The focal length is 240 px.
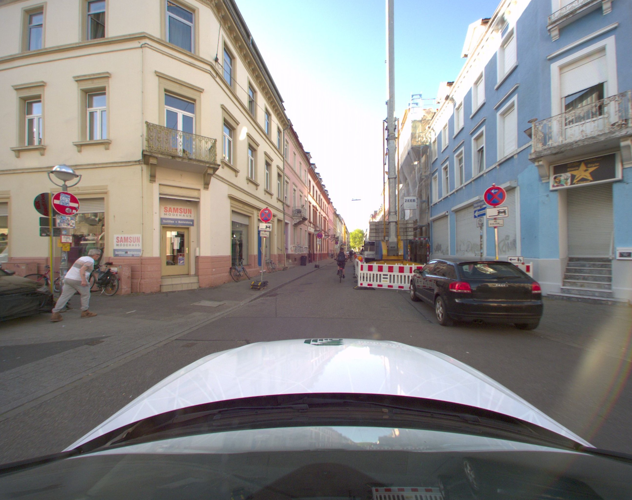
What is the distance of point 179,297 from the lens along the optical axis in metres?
7.77

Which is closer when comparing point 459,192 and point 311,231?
point 459,192

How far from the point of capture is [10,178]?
9.34 metres

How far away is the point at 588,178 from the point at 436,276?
5858mm

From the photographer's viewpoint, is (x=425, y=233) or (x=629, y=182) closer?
(x=629, y=182)

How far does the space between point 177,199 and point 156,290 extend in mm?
3672

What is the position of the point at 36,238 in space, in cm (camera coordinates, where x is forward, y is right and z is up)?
(915, -1098, 37)

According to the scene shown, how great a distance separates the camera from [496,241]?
402 inches

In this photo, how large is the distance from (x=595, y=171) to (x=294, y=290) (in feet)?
33.6

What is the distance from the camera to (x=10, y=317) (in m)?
4.78

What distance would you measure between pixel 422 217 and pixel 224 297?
16532 mm

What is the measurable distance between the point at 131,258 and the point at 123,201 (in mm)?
2102

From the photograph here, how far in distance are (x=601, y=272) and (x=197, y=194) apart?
1388 cm

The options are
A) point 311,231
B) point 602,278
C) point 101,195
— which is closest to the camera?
point 602,278

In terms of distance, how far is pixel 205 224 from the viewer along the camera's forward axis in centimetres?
958

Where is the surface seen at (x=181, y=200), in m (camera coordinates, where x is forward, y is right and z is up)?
(9.80, -5.75, 1.97)

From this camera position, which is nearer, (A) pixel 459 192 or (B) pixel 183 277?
(B) pixel 183 277

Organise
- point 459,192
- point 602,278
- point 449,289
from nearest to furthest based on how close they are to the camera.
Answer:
point 449,289, point 602,278, point 459,192

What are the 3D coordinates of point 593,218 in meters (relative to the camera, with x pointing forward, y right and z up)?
(7.65, 8.84, 0.95)

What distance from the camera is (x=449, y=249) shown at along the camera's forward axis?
15368mm

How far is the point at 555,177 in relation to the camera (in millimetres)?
7412

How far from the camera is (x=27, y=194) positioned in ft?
30.4

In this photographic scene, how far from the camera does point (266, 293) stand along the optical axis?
9.45 meters
